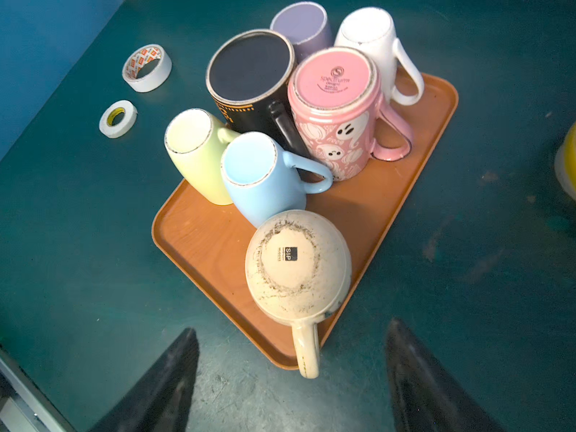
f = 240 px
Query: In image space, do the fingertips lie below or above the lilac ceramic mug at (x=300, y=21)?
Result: In the shot, the fingertips are below the lilac ceramic mug at (x=300, y=21).
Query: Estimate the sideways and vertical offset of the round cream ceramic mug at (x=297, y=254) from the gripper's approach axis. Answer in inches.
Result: Move 0.6 in to the right and 1.5 in down.
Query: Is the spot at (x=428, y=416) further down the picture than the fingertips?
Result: Yes.
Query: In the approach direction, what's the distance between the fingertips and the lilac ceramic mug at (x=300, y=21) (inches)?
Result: About 11.9 in along the axis.
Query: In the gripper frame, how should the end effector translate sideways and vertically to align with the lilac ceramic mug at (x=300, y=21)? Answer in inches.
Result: In the tool frame, pointing the fingers straight at the lilac ceramic mug at (x=300, y=21) calls for a shift of 1.0 in to the right and 5.5 in up.
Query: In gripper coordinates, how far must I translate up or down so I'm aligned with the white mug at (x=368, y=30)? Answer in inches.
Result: In the end effector's frame, the vertical correction needed to align with the white mug at (x=368, y=30) is 4.9 in up.
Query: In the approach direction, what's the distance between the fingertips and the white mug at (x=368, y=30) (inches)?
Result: About 9.3 in along the axis.
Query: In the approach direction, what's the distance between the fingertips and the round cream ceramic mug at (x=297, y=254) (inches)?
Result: About 4.0 in along the axis.
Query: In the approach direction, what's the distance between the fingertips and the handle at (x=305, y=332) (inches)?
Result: About 2.9 in along the axis.
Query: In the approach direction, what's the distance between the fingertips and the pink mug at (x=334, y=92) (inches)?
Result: About 7.1 in along the axis.
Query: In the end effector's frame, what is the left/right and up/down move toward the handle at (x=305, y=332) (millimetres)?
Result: The alignment correction needed for the handle at (x=305, y=332) in the end effector's frame is 21 mm to the right and 90 mm down.
